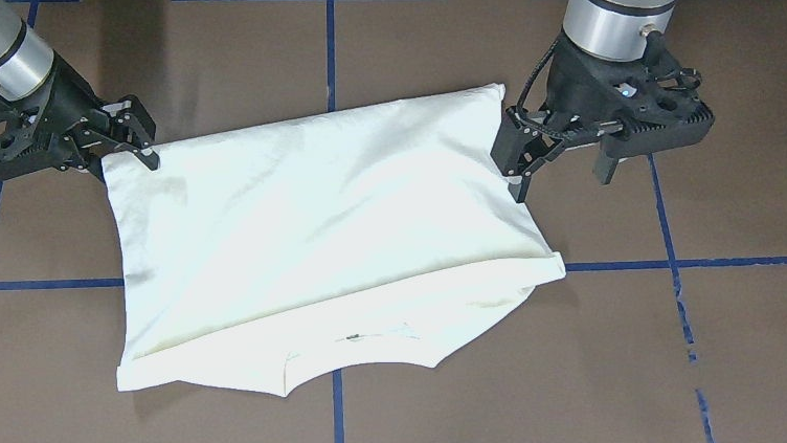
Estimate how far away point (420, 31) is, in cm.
97.8
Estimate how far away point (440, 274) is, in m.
0.814
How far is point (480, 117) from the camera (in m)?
0.891
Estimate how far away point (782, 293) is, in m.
0.848
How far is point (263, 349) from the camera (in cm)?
77.8
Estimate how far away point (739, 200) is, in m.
0.892
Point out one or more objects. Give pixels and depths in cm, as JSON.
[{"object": "cream long-sleeve cat shirt", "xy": [400, 224], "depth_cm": 85.0}]
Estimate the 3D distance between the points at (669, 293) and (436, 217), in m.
0.285
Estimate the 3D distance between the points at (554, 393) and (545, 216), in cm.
21.0
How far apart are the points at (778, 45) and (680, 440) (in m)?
0.570
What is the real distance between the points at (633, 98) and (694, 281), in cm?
37.2
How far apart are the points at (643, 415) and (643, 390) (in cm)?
2.6
